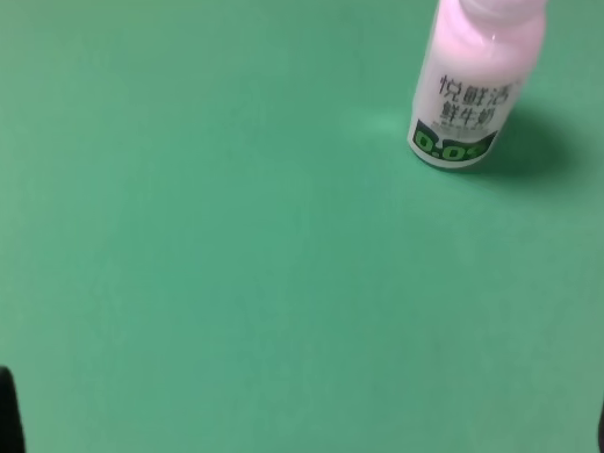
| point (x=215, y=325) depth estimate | 39.3 cm |
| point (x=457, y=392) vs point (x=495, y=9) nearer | point (x=495, y=9) |
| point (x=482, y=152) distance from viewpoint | 41.5 cm |
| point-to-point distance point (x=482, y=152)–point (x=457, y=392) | 13.7 cm |
